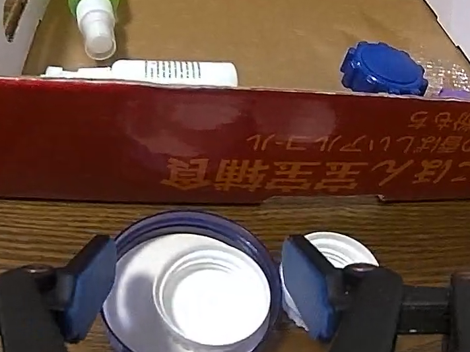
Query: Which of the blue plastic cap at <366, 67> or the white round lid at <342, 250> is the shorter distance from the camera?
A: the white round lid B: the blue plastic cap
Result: A
